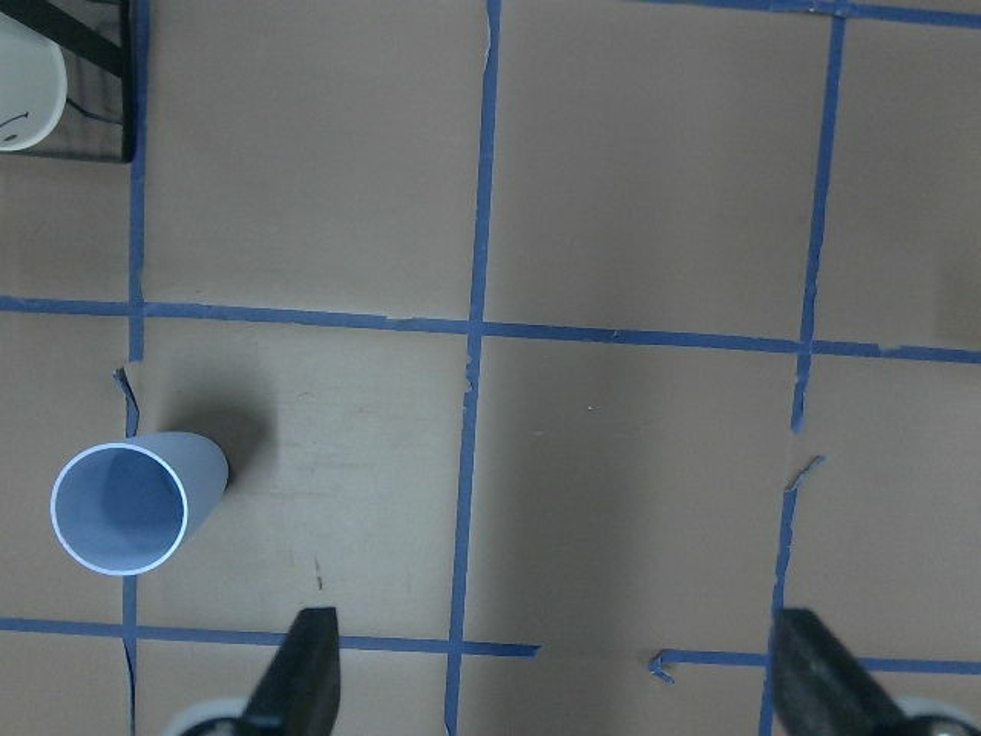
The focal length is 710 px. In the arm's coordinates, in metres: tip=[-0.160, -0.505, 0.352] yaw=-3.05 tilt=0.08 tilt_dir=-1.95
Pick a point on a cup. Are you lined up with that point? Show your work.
Cup: pixel (131, 497)
Going straight down, the gripper lands at: (498, 429)
Error right in the picture: about -0.249 m
Error up in the picture: about -0.034 m
Picture right, in the arm's axes = (cos(yaw), sin(yaw)) = (cos(-3.05), sin(-3.05)) = (-0.996, -0.091)
Picture up, in the arm's axes = (-sin(yaw), cos(yaw)) = (0.091, -0.996)
Move = error right * picture right + error up * picture up = -0.249 * (-0.996, -0.091) + (-0.034) * (0.091, -0.996) = (0.245, 0.057) m
New position = tip + move = (-0.160, -0.505) + (0.245, 0.057) = (0.085, -0.448) m
Length of the move = sqrt(0.245^2 + 0.057^2) = 0.252 m
Lined up (within 0.02 m)? 0.252 >= 0.02, so no
